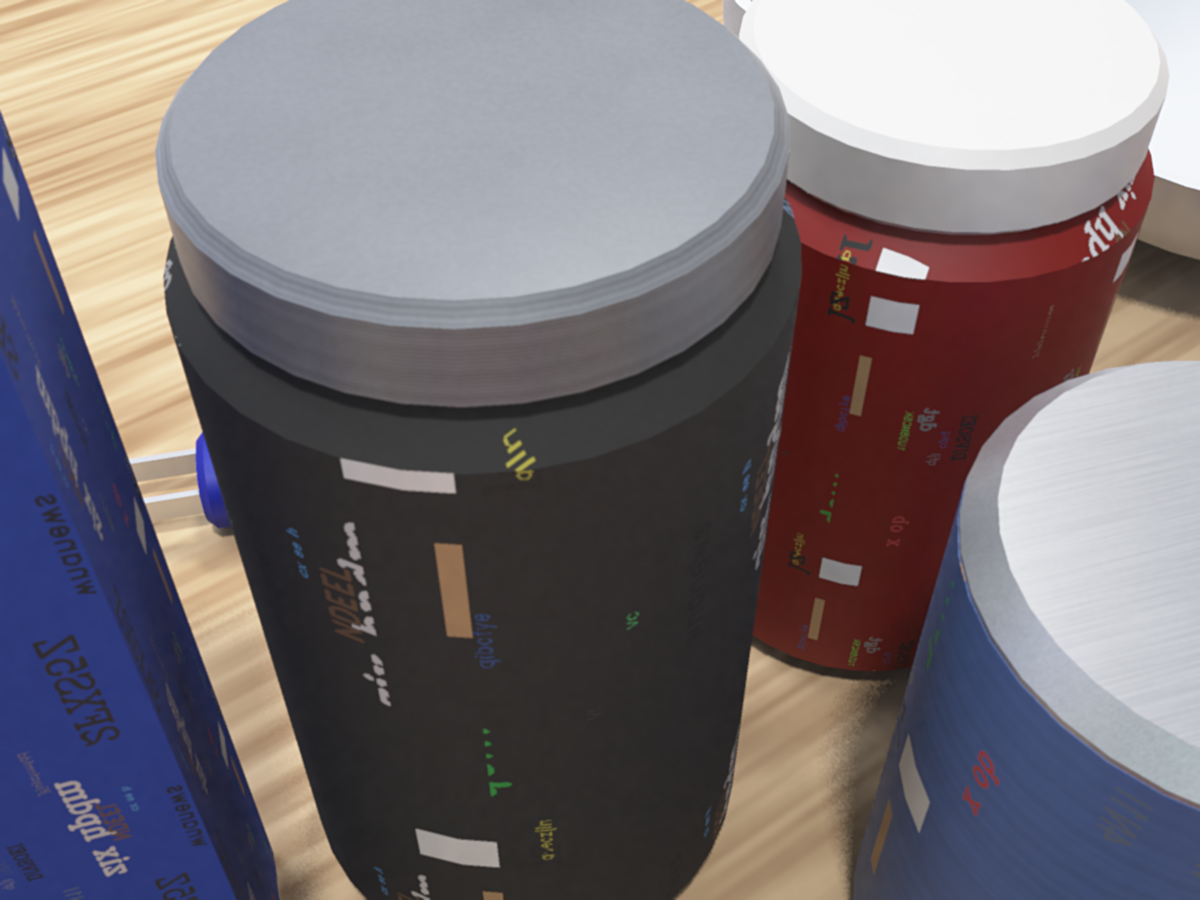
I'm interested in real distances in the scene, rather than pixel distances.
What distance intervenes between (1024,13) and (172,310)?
14.1 centimetres

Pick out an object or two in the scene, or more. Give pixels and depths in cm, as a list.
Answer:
- jar (934, 275): 20.6 cm

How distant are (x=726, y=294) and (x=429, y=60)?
4.8 centimetres

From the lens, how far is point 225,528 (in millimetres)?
314

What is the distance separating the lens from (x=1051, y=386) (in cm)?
23.0

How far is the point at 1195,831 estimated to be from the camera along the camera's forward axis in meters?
0.15

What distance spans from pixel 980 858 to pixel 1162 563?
4.8 cm

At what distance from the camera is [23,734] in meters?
0.15

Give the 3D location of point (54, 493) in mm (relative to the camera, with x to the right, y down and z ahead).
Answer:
(-50, 4, 128)

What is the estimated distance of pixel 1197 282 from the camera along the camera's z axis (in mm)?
372

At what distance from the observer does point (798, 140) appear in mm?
205

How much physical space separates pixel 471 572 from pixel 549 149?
0.05 m

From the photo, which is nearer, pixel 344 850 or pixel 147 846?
pixel 147 846

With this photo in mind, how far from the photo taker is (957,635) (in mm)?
175

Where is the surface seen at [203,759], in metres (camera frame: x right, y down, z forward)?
(-0.054, 0.042, 0.188)

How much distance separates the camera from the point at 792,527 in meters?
0.26

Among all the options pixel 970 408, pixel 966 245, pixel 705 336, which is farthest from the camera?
pixel 970 408

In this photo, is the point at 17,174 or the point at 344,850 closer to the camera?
the point at 17,174
